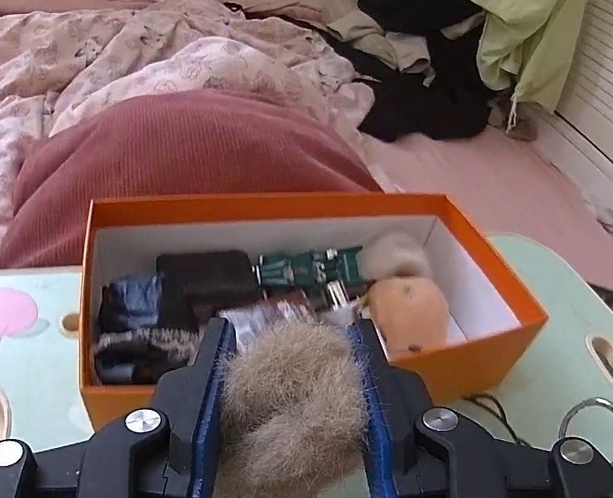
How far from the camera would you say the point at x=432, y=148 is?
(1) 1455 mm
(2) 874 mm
(2) 874 mm
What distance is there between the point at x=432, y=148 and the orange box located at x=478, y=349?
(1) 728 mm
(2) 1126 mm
(1) 728 mm
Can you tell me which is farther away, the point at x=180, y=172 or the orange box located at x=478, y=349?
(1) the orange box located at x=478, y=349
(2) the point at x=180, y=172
(2) the point at x=180, y=172
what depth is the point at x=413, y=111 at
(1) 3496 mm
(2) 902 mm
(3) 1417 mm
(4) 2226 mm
(2) 902 mm
